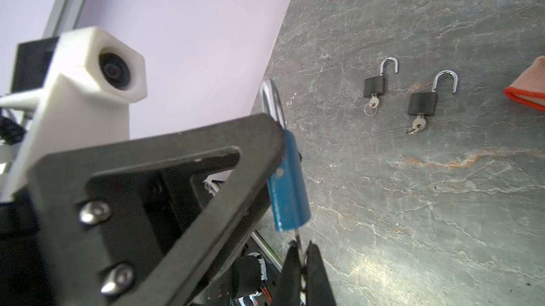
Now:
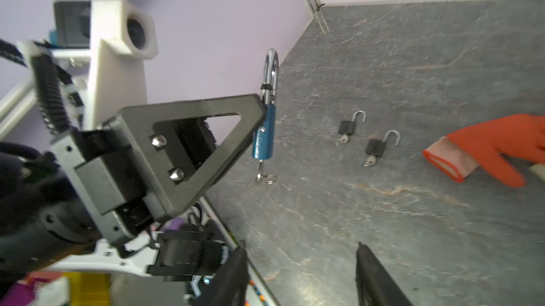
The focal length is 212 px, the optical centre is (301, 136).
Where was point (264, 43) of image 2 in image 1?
[253, 14]
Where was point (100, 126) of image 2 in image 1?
moved
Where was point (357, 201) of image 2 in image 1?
[409, 184]
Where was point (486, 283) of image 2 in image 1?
out of view
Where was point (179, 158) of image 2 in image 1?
moved
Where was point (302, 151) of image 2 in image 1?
[323, 132]
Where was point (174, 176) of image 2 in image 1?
moved
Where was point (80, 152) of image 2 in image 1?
moved
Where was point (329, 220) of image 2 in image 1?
[376, 215]
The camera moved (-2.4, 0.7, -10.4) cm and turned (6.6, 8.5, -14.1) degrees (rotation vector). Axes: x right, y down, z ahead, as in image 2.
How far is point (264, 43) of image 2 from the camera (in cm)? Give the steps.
Match in image 1: (253, 14)
Lens distortion: small, but non-square pixels can throw off triangulation
Depth by eye ≈ 70.8 cm
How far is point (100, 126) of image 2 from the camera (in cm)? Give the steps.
Match in image 1: it moved, so can't triangulate
Depth by eye ≈ 13.3 cm
